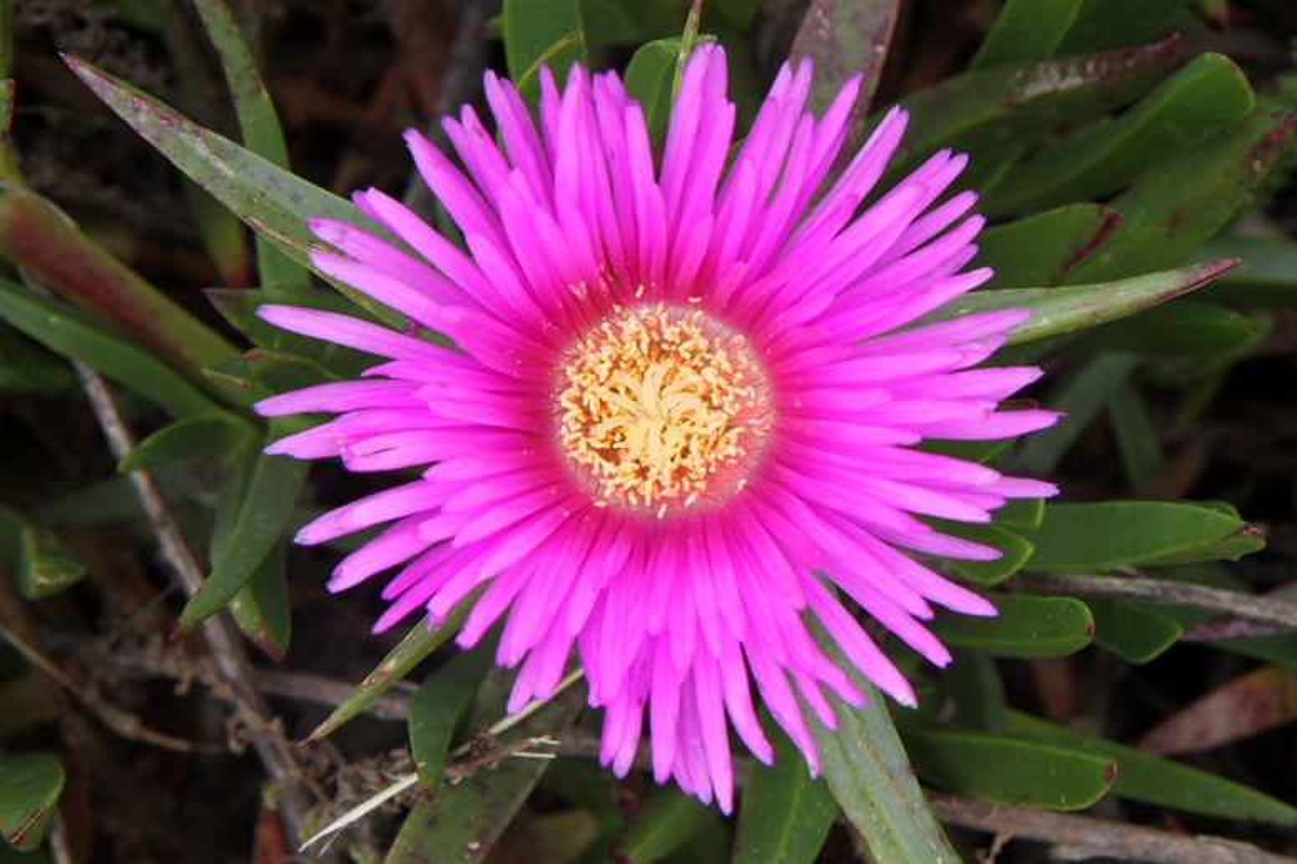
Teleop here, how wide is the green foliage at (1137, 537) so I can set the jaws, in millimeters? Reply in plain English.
For the green foliage at (1137, 537), the width is 7 mm.
